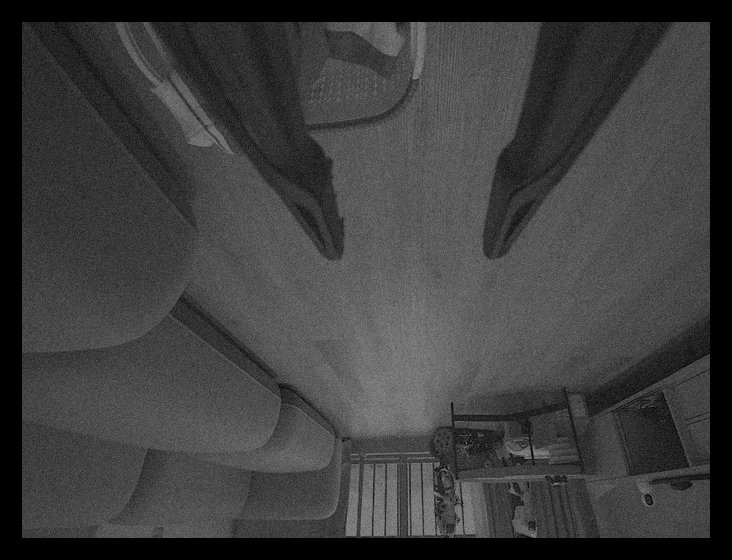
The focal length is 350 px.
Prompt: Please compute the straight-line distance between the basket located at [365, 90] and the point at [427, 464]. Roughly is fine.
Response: About 3.9 m.

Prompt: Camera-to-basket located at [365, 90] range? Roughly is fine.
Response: 0.5 m, roughly.

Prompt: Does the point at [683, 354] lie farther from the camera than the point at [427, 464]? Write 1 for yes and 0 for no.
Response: 0

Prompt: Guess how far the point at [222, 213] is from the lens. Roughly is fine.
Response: 0.8 m or so.

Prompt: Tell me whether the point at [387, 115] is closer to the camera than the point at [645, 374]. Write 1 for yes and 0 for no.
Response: 1

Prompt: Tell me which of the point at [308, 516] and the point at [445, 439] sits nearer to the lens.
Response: The point at [308, 516], I think.

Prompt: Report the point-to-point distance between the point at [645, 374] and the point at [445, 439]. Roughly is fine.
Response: Straight line: 1.7 m.

